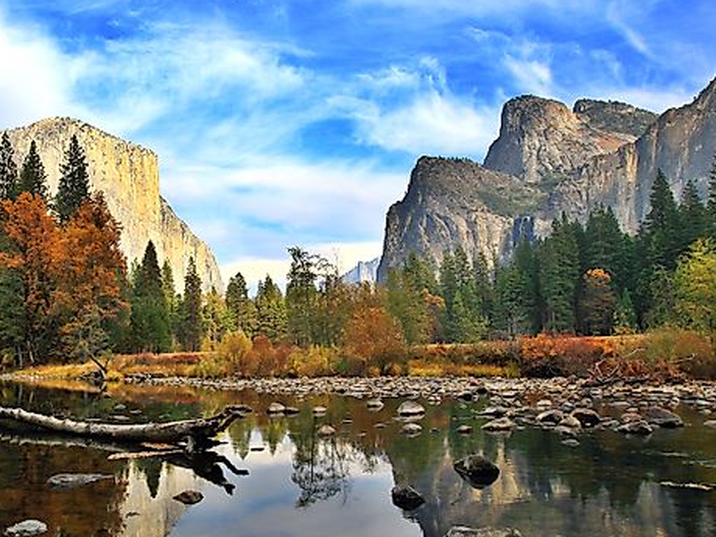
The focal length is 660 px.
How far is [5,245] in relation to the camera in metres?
44.6

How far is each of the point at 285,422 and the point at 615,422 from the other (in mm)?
9454

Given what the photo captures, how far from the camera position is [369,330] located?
138 feet

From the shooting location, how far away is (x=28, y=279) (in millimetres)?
43300

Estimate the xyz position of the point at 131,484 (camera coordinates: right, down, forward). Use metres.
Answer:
(-4.21, 4.03, 11.59)

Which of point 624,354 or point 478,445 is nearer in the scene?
point 478,445

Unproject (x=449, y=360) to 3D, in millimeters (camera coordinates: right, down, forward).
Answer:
(5436, 5855, 43009)

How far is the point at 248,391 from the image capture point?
34829 mm

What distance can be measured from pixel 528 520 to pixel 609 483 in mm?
2923

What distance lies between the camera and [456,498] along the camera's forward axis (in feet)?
35.8

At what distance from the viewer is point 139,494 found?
35.8 ft

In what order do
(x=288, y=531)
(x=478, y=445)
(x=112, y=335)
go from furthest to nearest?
(x=112, y=335), (x=478, y=445), (x=288, y=531)

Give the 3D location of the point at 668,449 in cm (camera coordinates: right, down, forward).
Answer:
(641, 387, 1520)

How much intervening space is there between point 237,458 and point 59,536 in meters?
7.15

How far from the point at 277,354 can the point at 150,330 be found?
28305 mm

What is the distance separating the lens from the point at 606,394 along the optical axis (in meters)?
28.7

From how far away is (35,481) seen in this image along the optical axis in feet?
37.0

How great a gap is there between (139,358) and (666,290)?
44.7 metres

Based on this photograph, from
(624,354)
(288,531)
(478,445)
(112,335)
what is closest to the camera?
(288,531)

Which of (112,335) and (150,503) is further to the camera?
(112,335)

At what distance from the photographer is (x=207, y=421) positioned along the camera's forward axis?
48.1ft

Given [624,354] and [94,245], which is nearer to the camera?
[624,354]

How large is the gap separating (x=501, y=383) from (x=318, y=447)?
2232 cm
